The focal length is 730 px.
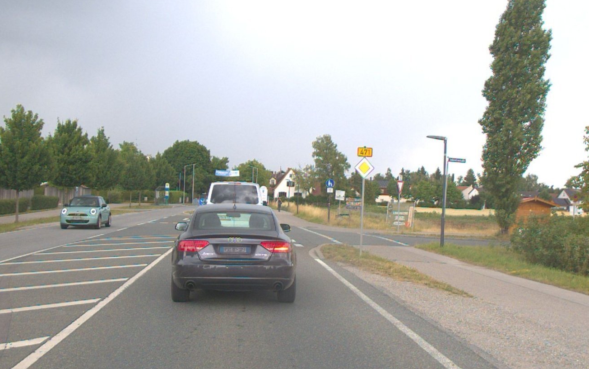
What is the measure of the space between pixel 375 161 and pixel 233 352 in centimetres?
1371

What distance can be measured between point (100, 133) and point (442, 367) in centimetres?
6399

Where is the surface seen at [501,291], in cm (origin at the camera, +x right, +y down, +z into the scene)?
(412, 203, 1471)

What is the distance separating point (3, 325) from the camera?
330 inches

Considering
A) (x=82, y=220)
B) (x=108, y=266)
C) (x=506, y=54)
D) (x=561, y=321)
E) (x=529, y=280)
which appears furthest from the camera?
(x=506, y=54)

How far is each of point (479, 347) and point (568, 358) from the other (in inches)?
34.8

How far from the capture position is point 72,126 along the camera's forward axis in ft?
181

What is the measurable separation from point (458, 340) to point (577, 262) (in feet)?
55.7

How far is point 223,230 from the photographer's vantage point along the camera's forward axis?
32.0 feet

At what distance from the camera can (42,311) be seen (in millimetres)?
9415

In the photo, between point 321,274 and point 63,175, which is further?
point 63,175

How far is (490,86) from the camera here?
136 feet

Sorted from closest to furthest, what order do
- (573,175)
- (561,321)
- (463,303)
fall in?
(561,321) → (463,303) → (573,175)

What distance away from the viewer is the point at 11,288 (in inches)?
457

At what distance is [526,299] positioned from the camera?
13.5 meters

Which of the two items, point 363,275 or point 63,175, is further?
point 63,175

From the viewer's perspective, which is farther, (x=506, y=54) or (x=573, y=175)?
(x=506, y=54)

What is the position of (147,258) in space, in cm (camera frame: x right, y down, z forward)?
(-366, 176, 1803)

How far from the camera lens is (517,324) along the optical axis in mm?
10095

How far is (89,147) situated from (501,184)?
135ft

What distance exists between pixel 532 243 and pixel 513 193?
15820mm

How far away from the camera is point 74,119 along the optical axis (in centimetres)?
5591

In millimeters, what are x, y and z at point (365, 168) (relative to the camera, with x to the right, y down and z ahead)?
(1967, -416, 20450)
